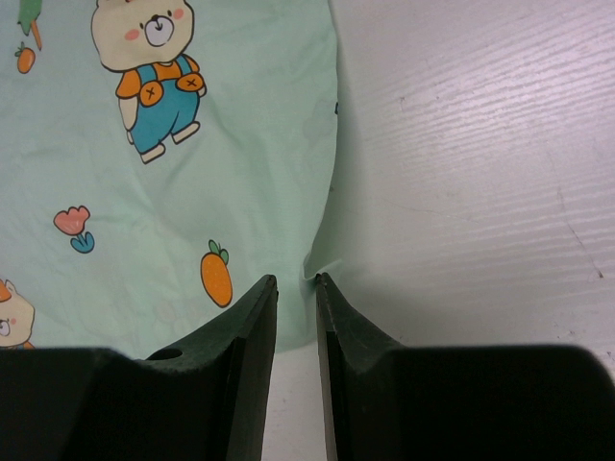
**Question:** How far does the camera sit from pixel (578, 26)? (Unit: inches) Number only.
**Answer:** 5.8

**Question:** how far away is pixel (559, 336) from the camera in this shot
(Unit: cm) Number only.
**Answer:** 15.9

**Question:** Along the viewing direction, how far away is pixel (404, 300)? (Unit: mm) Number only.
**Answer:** 186

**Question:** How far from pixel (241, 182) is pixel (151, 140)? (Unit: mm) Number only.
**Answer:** 76

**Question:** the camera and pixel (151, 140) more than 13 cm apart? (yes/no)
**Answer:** Yes

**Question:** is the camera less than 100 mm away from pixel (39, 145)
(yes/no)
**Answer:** No

